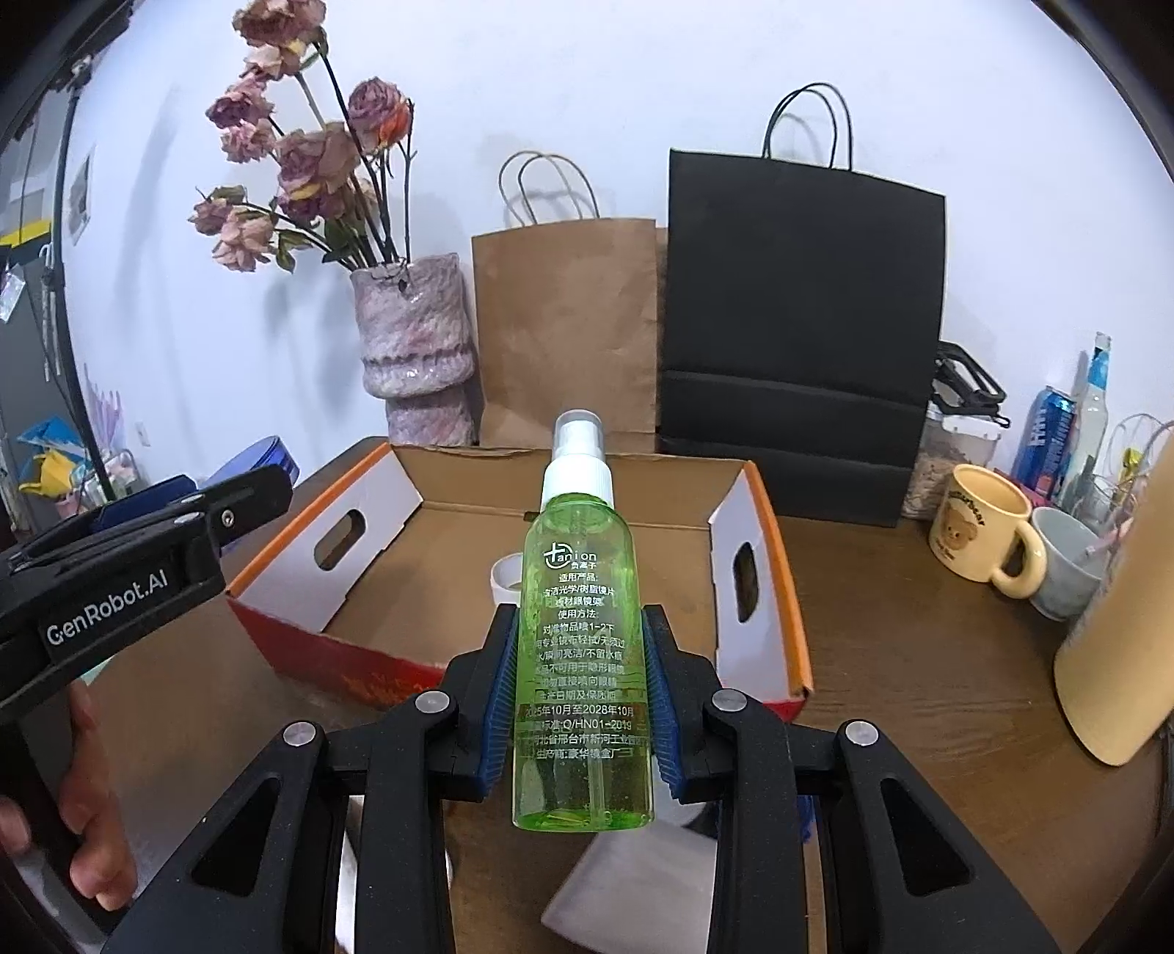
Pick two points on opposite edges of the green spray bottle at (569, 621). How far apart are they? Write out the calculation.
Physical size ~ 2.8 cm
Edge pixels: (519, 621), (640, 621)
Apparent size = 640 - 519 = 121 px
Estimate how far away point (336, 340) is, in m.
0.567
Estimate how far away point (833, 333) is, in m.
0.313
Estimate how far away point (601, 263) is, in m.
0.383
